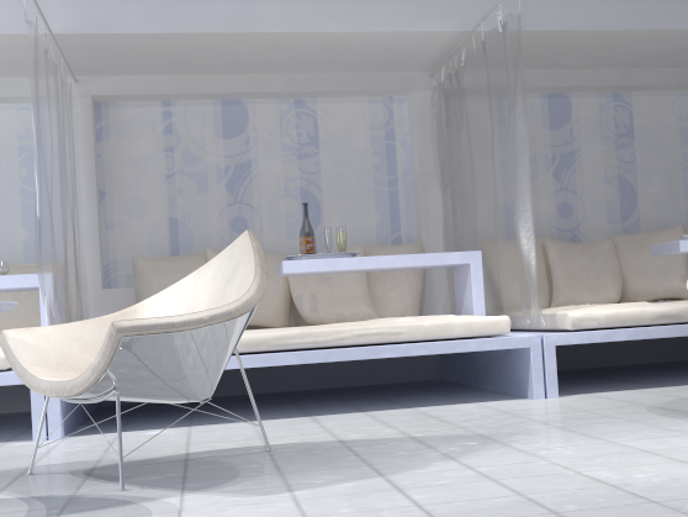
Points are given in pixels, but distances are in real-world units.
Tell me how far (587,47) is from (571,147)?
94cm

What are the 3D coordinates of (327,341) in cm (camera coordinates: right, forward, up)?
(-7, 493, -37)

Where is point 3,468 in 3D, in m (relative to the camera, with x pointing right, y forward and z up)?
(-1.16, 3.84, -0.72)

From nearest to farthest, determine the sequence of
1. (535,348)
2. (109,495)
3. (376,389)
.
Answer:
(109,495)
(535,348)
(376,389)

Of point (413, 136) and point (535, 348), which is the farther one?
point (413, 136)

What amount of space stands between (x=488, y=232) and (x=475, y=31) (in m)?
1.17

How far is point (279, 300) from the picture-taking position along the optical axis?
678 cm

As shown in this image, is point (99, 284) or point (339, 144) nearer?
point (99, 284)

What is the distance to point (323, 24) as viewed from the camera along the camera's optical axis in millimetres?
6033

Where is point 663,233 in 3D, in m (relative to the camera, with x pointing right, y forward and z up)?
(2.14, 7.17, 0.17)

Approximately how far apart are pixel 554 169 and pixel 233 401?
2.74 meters

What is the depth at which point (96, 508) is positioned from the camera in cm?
280

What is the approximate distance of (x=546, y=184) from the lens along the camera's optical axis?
24.2 ft

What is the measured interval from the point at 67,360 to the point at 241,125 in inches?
145

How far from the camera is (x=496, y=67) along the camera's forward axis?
5.61 m

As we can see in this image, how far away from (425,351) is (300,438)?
1053mm

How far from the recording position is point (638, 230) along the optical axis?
7.45 meters

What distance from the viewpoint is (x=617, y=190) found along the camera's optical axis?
24.4ft

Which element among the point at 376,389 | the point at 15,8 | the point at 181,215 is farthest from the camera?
the point at 181,215

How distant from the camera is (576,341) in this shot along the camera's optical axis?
5046 mm

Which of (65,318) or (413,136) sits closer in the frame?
(65,318)

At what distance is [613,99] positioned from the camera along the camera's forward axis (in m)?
7.49

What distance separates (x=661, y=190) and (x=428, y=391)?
2600 mm
